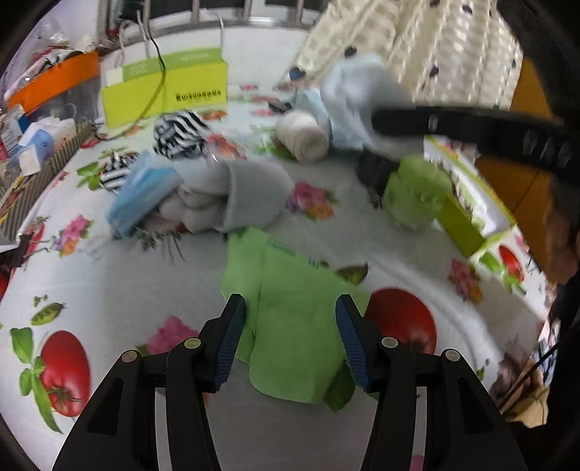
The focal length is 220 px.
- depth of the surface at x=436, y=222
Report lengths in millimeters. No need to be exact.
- 212 mm
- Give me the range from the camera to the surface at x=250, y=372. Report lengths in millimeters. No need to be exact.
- 104 mm
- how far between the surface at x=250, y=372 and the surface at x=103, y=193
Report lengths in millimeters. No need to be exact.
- 237 mm
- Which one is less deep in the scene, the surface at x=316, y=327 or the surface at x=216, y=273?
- the surface at x=316, y=327
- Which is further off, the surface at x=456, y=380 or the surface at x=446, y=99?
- the surface at x=446, y=99
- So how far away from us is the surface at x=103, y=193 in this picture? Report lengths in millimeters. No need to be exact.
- 181 mm
